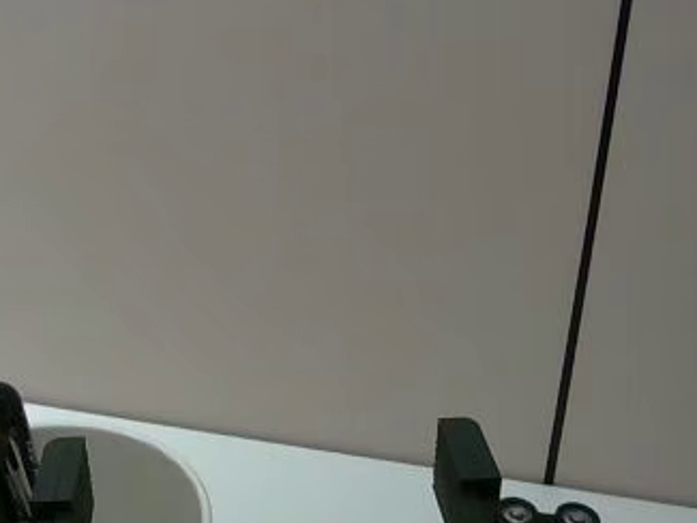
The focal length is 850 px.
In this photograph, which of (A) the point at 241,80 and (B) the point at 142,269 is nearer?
(A) the point at 241,80

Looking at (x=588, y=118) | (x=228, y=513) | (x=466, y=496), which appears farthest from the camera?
(x=228, y=513)

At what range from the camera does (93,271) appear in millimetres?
424

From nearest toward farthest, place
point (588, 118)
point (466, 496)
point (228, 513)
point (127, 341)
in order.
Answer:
point (466, 496)
point (588, 118)
point (228, 513)
point (127, 341)

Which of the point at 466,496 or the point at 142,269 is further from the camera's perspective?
the point at 142,269

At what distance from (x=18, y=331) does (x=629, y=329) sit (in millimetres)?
308

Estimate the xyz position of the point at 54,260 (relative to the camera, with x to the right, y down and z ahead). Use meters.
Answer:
(-0.152, 0.000, 0.425)

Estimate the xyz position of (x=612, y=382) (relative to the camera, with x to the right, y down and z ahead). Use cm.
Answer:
(12.0, 5.5, 40.9)

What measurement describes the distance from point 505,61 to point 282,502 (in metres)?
0.226

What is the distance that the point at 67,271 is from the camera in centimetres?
42.7

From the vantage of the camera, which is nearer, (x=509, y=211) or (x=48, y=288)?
(x=509, y=211)

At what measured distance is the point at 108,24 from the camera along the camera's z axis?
36.9 centimetres

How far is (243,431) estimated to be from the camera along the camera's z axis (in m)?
0.452

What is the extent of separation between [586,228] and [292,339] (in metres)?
0.148

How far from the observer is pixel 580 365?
1.336 feet

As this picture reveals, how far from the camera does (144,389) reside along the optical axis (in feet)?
1.478

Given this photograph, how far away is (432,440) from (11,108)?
26.5 centimetres

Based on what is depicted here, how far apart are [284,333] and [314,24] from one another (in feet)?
0.502

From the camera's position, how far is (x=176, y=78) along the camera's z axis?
14.77 inches

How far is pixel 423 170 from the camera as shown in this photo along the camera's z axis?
378 millimetres

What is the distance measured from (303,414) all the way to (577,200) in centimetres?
17.4

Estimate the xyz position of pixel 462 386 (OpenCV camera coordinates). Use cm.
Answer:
(5.3, 6.0, 42.1)

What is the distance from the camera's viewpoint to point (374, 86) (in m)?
0.365
